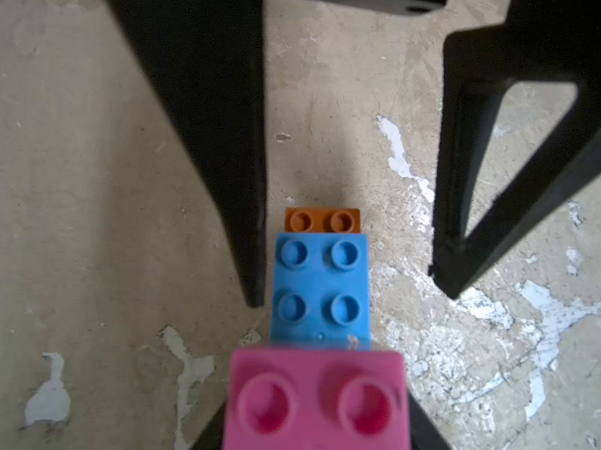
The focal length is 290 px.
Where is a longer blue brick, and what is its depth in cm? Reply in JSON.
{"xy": [321, 271], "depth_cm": 9.8}
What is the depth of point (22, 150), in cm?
17.6
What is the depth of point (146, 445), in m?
0.134
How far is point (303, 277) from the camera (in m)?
0.098
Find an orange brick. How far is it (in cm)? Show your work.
Pixel: (303, 220)
Edge pixels: (285, 219), (360, 221)
Span in pixels = sqrt((360 - 285)^2 + (221 - 219)^2) = 75 px
True span ≈ 2.9 cm
Depth = focal length * true span / span in pixels = 290 * 2.9 / 75 = 11.2 cm
